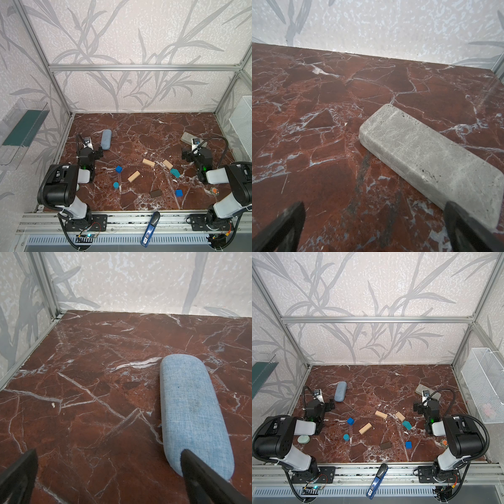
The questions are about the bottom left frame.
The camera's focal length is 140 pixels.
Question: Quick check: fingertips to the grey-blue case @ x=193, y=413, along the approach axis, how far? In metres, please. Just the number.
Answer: 0.055

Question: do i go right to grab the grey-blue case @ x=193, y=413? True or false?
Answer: True

